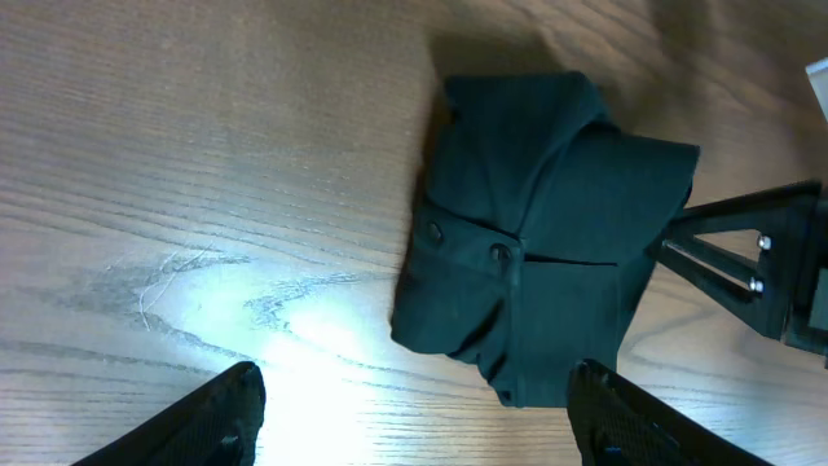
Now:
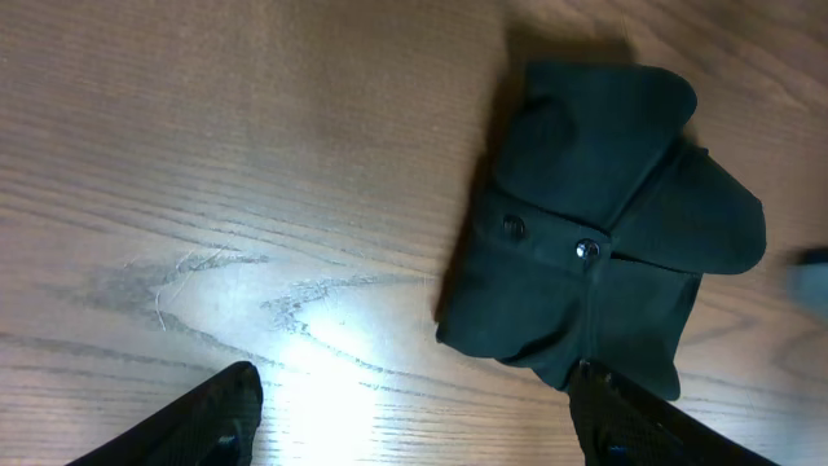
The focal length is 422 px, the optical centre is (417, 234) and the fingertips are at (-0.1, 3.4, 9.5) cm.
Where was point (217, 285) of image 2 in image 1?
[201, 285]
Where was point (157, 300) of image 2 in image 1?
[140, 302]
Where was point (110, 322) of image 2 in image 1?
[94, 324]
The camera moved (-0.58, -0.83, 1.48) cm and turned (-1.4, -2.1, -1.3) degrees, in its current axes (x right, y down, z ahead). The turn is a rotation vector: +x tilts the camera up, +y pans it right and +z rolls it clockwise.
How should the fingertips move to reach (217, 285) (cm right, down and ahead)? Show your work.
Match in image 1: (201, 285)
Lens distortion: small
Without the rotation = (201, 285) rotated by (1.4, 2.1, 1.3) degrees = (220, 269)
Disparity in y = 269 - 285 = -16 px
Pixels from centre = 269 - 234 = 35 px
Depth = (focal length · move down - pixels from centre · move ahead) / disparity = (422 · (-0.83) - 35 · 1.48) / (-16) = (-350.26 - 51.8) / (-16) = -402.06 / (-16) = 25.1 cm
Right of the camera = (x - centre x) · depth / focal length = (217 - 417) · 25.1 / 422 = -11.9 cm
Down from the camera = (y - centre y) · depth / focal length = (285 - 234) · 25.1 / 422 = 3.0 cm
Offset = (right, down, depth) - fingertips = (-11.9, 3.0, 25.1) - (-0.1, 3.4, 9.5) = (-11.8, -0.4, 15.6) cm
Would the fingertips close on that exact spot? no
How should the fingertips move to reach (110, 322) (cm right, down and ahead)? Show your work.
Match in image 1: (94, 324)
Lens distortion: small
Without the rotation = (94, 324) rotated by (1.4, 2.1, 1.3) degrees = (118, 304)
Disparity in y = 304 - 322 = -18 px
Pixels from centre = 304 - 234 = 70 px
Depth = (focal length · move down - pixels from centre · move ahead) / disparity = (422 · (-0.83) - 70 · 1.48) / (-18) = (-350.26 - 103.6) / (-18) = -453.86 / (-18) = 25.2 cm
Right of the camera ≈ -18.6 cm
Down from the camera ≈ 5.4 cm
Offset = (right, down, depth) - fingertips = (-18.6, 5.4, 25.2) - (-0.1, 3.4, 9.5) = (-18.5, 2.0, 15.7) cm
Would the fingertips close on that exact spot? no
